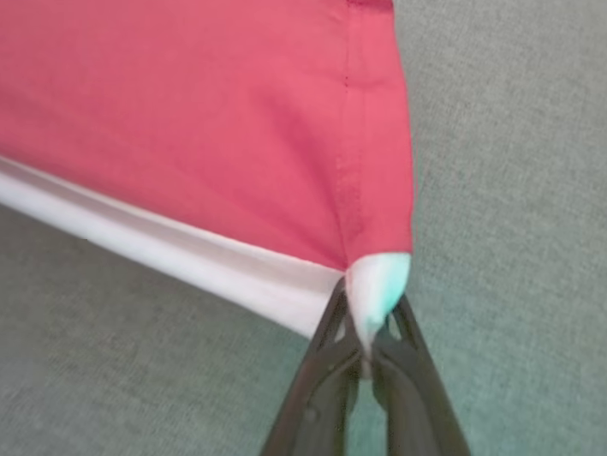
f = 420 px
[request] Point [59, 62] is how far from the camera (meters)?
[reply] It's about 0.176 meters away.
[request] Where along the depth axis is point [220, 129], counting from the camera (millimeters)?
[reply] Approximately 161 millimeters.
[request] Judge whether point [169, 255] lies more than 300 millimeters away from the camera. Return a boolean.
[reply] false
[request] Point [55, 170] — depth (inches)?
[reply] Maybe 6.3 inches.
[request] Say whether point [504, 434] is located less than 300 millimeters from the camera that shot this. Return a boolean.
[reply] true
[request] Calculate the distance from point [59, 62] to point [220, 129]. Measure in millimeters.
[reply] About 70 millimeters apart.
